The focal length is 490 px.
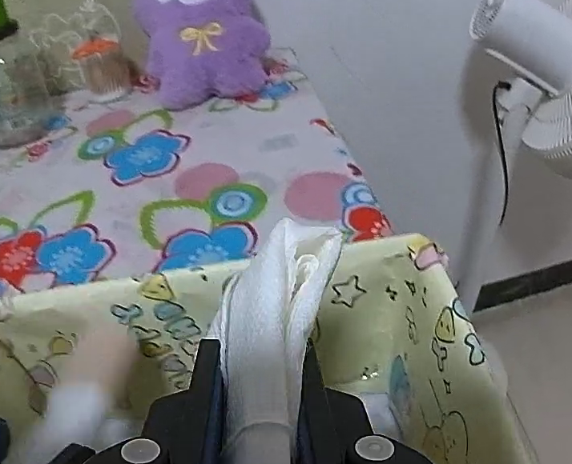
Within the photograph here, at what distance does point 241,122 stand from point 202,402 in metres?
0.41

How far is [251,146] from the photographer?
43.6 centimetres

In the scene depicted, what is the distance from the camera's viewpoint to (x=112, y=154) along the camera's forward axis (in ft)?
1.50

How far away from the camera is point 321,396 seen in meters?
0.09

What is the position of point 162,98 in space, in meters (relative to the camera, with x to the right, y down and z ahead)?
(-0.132, -0.145, 0.507)

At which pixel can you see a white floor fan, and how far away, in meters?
(569, 74), 0.522 meters

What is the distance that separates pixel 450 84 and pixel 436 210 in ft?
0.81

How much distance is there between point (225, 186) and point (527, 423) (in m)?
0.89

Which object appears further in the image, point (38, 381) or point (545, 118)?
point (545, 118)

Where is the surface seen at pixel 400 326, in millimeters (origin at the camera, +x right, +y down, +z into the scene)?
(48, 39, 198)

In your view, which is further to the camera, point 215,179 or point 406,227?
point 406,227

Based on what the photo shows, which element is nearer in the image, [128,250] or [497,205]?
[128,250]

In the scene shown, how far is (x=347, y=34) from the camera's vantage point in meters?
0.65

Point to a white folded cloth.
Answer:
(272, 322)

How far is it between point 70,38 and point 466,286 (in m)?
0.75

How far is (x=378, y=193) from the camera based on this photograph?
83.1 centimetres

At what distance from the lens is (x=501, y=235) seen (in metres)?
0.98

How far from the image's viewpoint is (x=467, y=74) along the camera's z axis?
2.363 ft

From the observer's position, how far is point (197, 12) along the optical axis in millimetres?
480
